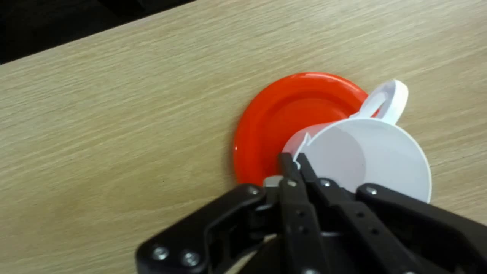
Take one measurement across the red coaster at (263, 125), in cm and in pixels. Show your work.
Physical span ≈ 11.5 cm
Edge pixels: (232, 161), (339, 76)
Span in pixels = √((339 − 232)² + (161 − 76)²) = 137 px
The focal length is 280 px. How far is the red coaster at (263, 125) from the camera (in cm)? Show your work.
Distance from the camera = focal length × physical span / span in pixels = 280 × 11.5 / 137 = 23.5 cm
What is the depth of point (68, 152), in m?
0.239
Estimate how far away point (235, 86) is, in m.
0.239
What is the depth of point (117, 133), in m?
0.239
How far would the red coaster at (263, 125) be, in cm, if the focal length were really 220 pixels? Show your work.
Distance from the camera = focal length × physical span / span in pixels = 220 × 11.5 / 137 = 18.5 cm
